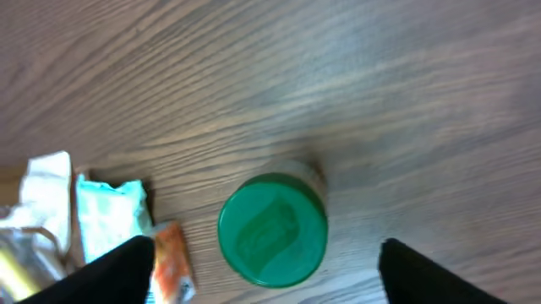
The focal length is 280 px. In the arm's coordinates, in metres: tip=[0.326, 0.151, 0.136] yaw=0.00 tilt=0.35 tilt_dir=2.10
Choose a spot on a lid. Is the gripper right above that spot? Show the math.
Lid: pixel (272, 230)
Where the gripper would land: (283, 212)
Error right in the image: about -0.005 m
Error up in the image: about -0.009 m
Image right, in the arm's axes = (cos(yaw), sin(yaw)) = (cos(0.00), sin(0.00)) = (1.000, 0.000)
Image up, in the arm's axes = (-sin(yaw), cos(yaw)) = (0.000, 1.000)
Move = error right * image right + error up * image up = -0.005 * (1.000, 0.000) + (-0.009) * (0.000, 1.000) = (-0.005, -0.009) m
Target = tip + move = (0.326, 0.151) + (-0.005, -0.009) = (0.321, 0.142) m
Distance to move = sqrt((-0.005)^2 + (-0.009)^2) = 0.010 m
Lined up (within 0.02 m)? 0.010 < 0.02, so yes
